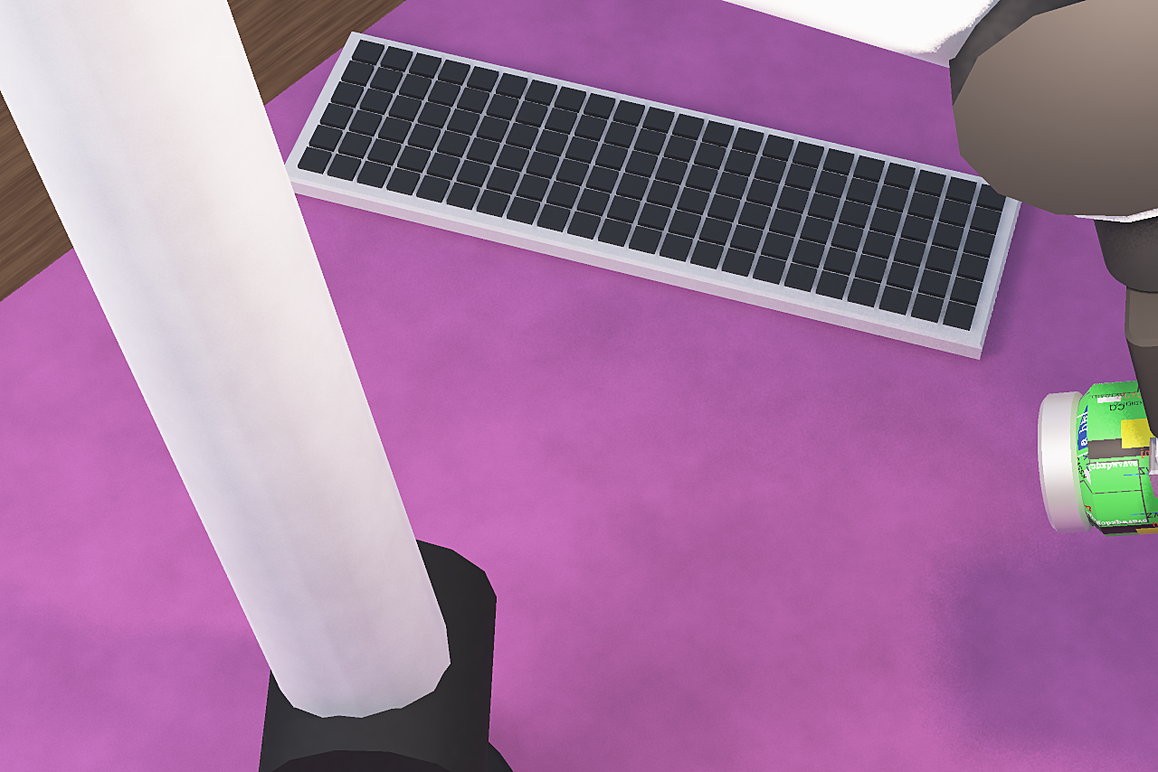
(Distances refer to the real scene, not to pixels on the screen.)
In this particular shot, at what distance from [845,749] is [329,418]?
475 millimetres

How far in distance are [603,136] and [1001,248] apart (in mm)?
251

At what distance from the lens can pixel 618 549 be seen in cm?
139.8

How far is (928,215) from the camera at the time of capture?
59.90 inches

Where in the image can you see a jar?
[1096, 461]

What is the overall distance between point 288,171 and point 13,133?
41.18 inches

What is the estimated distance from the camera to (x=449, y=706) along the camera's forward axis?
1.114m

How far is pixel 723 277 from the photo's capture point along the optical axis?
149.5cm

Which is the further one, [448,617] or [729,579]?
[729,579]

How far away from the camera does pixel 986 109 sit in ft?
2.574

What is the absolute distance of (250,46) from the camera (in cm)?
258.2

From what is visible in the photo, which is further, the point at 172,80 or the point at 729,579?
the point at 729,579

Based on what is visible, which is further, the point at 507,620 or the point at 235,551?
the point at 507,620

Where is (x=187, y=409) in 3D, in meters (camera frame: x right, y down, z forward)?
(-0.141, 0.009, 0.920)

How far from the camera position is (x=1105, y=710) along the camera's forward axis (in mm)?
1341

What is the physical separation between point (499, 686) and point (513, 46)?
469 mm

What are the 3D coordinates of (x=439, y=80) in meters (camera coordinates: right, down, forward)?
(-0.087, -0.191, 1.587)

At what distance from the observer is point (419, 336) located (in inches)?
58.43
